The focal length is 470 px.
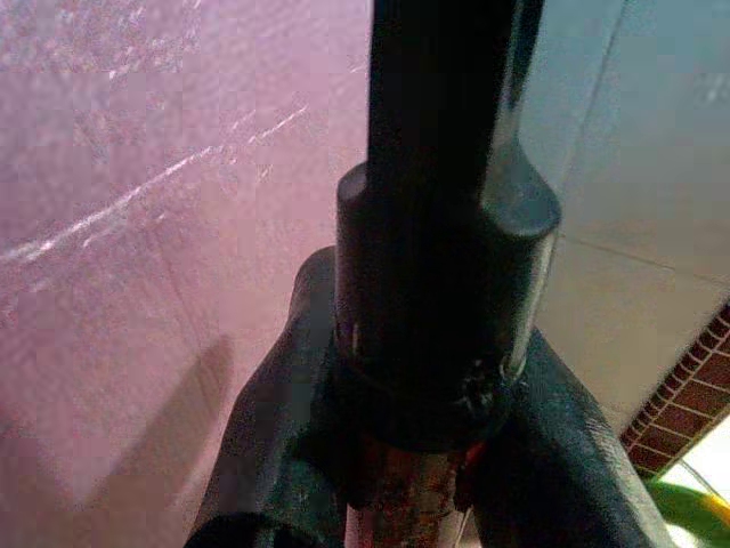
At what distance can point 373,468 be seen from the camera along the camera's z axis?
0.064 meters

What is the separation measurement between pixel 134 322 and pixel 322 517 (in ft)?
0.221

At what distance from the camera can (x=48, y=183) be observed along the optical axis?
0.076 meters

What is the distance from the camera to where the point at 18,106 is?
0.069 meters

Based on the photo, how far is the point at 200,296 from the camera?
0.384 ft

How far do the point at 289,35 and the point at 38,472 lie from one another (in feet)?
0.381

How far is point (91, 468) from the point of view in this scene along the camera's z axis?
3.94 inches

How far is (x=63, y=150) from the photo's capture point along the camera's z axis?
0.250ft

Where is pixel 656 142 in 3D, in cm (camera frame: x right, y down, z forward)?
(23.0, -10.6, 36.4)

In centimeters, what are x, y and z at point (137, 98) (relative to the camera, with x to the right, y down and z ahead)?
(-4.4, -3.4, 8.7)

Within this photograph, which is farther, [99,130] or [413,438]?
[99,130]

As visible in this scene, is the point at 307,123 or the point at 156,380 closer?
the point at 156,380

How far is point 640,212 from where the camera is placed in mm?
406

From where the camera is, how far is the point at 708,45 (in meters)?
0.311

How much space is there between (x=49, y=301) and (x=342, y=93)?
0.111 metres

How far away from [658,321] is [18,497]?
1.733ft

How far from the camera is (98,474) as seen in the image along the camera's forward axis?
10.3 centimetres

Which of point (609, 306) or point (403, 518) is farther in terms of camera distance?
point (609, 306)

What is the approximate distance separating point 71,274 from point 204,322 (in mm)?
41

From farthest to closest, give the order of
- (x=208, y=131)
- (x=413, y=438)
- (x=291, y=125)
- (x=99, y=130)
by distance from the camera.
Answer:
(x=291, y=125)
(x=208, y=131)
(x=99, y=130)
(x=413, y=438)

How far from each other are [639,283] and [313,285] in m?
0.457

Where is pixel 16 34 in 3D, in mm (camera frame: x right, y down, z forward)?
(-51, -35, 66)

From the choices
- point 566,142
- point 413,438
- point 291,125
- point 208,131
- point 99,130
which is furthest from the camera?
point 566,142
